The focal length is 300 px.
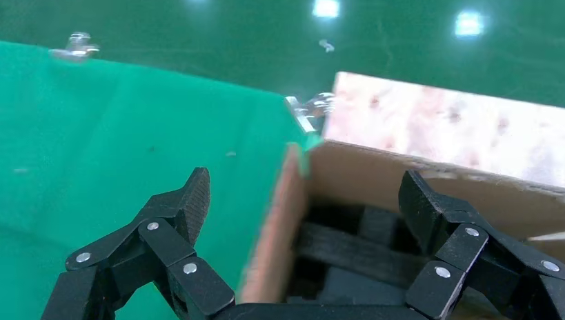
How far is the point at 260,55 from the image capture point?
55.5 cm

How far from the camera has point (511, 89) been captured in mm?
462

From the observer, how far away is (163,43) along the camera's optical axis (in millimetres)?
605

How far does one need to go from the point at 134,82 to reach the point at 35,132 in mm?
221

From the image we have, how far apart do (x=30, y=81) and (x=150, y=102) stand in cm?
29.3

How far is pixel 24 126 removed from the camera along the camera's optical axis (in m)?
0.605

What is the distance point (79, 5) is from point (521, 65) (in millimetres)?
879

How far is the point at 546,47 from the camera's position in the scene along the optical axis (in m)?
0.472

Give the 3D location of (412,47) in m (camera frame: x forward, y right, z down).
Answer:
(0.508, 0.223, -0.193)

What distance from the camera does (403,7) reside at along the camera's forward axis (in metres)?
0.532

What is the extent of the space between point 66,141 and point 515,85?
791mm

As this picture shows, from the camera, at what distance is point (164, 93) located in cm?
56.6

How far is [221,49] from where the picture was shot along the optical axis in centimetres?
57.3

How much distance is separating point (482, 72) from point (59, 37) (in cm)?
83.7

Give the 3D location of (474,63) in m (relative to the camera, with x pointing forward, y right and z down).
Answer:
(0.483, 0.313, -0.157)

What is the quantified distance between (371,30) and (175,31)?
1.256ft

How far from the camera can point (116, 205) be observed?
1.706 feet

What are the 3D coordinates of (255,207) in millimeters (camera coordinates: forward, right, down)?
(476, -42, 75)
